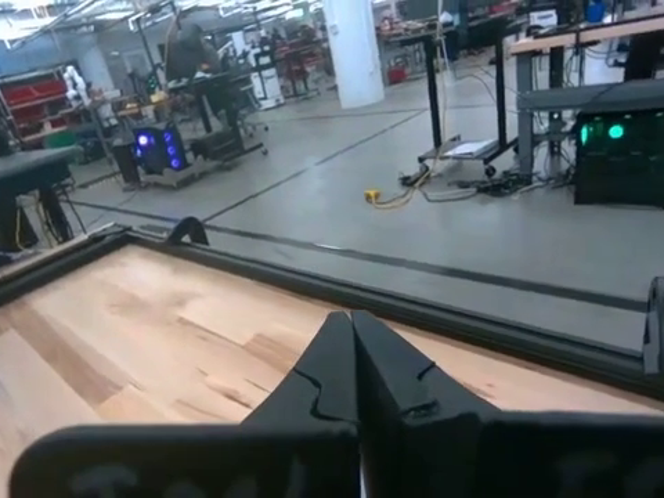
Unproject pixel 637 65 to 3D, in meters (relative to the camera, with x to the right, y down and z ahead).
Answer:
(1.770, -1.068, 2.731)

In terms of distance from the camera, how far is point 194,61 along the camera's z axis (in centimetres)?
470.8

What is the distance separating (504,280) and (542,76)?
1780mm

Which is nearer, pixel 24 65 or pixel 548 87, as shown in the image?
pixel 548 87

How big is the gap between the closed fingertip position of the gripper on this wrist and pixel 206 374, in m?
0.327

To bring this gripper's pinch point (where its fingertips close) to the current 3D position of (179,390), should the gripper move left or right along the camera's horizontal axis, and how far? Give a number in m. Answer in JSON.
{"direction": "left", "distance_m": 0.138}

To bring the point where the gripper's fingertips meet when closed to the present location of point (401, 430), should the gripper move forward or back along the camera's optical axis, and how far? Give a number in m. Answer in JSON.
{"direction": "back", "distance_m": 0.046}

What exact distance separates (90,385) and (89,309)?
17.9cm

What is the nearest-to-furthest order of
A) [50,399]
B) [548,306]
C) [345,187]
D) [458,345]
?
[458,345] → [50,399] → [548,306] → [345,187]

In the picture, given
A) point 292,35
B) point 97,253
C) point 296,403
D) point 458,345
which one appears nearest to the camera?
point 296,403

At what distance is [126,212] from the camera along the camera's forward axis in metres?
4.289

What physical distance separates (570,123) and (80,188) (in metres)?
5.462

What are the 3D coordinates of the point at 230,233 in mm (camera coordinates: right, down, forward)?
(-759, -118, 3283)

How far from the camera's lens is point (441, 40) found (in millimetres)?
3046

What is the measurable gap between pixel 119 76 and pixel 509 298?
468.9 centimetres

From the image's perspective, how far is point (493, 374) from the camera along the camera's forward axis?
34.0cm

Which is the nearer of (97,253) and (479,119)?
(97,253)

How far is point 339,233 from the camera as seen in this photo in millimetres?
2905

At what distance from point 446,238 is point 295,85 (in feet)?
12.880

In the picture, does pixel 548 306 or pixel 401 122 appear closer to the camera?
pixel 548 306

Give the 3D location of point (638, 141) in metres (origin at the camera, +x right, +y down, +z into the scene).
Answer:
(1.520, -0.534, 2.334)

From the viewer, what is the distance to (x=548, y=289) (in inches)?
74.42

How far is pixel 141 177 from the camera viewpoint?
5.058 meters

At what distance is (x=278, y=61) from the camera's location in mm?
5588

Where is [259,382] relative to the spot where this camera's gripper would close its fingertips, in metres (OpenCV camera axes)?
(-0.065, 0.095, 0.268)

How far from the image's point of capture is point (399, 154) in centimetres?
419.9

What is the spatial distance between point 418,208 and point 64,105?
405.0cm
